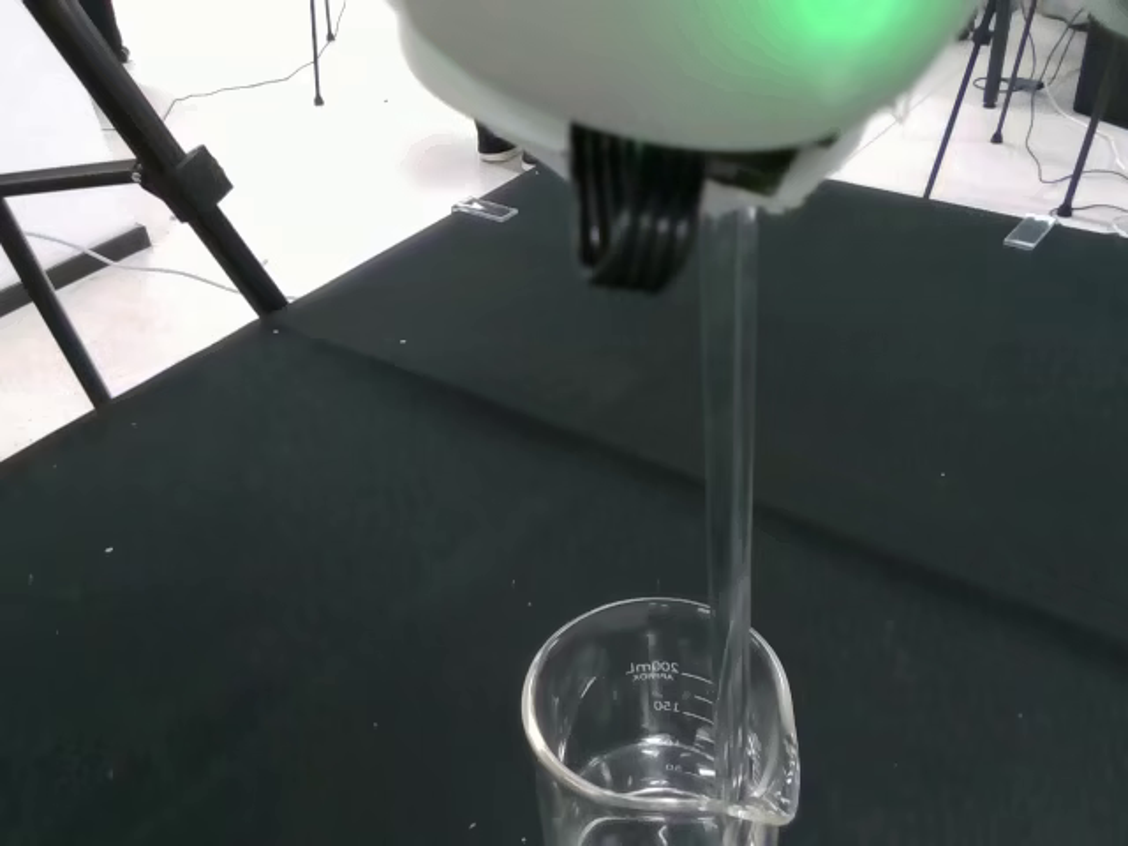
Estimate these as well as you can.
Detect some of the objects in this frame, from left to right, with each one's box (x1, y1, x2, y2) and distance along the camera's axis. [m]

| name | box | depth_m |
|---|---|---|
| black tripod | [0, 0, 287, 407] | 0.636 |
| glass beaker | [522, 597, 798, 846] | 0.319 |

